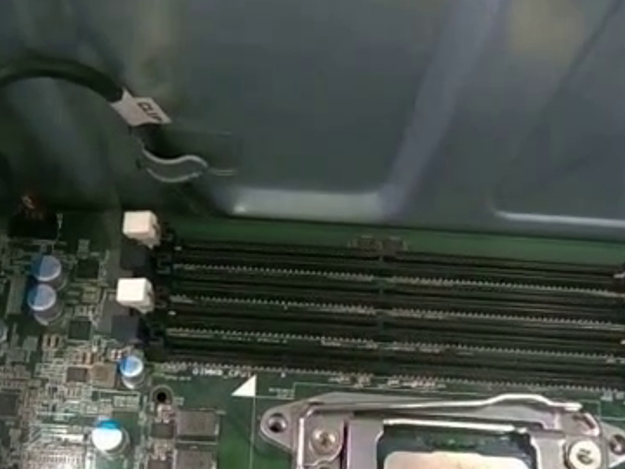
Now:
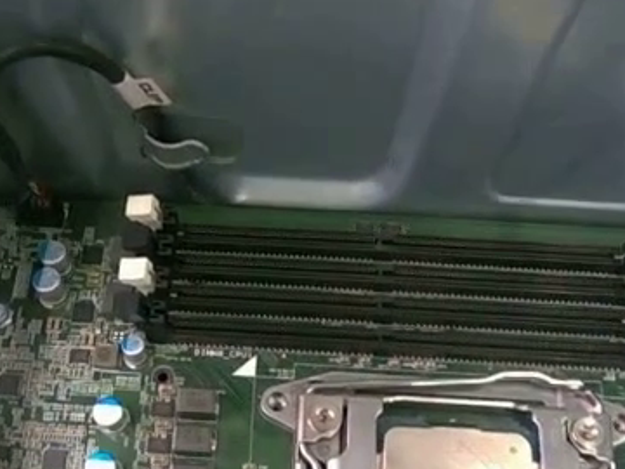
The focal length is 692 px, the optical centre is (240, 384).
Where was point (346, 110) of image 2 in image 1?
[350, 129]
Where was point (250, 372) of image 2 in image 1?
[250, 392]
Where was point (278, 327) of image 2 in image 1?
[278, 346]
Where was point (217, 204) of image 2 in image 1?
[216, 215]
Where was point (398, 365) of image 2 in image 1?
[397, 385]
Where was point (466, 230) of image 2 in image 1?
[467, 245]
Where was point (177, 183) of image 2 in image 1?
[174, 195]
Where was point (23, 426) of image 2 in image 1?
[20, 448]
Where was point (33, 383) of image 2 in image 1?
[30, 402]
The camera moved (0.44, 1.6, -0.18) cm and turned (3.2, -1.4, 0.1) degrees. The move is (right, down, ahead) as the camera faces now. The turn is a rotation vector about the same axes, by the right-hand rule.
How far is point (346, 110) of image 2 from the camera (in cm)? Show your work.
Match in image 1: (350, 129)
Lens distortion: small
With the camera's turn undone = (350, 129) rotated by (-3.2, 1.4, -0.1) degrees = (365, 171)
Shift in y = 171 - 110 = 61 px
Pixels from centre = 171 - 384 = -213 px
Depth = (focal length * move down - pixels from centre * move ahead) / shift = (692 * 1.6 - (-213) * (-0.18)) / 61 = (1107.2 - 38.34) / 61 = 1068.86 / 61 = 17.5 cm
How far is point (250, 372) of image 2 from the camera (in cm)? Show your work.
Match in image 1: (250, 392)
Lens distortion: small
With the camera's turn undone = (250, 392) rotated by (-3.2, 1.4, -0.1) degrees = (267, 431)
Shift in y = 431 - 372 = 59 px
Pixels from centre = 431 - 384 = 47 px
Depth = (focal length * move down - pixels from centre * move ahead) / shift = (692 * 1.6 - 47 * (-0.18)) / 59 = (1107.2 - (-8.46)) / 59 = 1115.66 / 59 = 18.9 cm
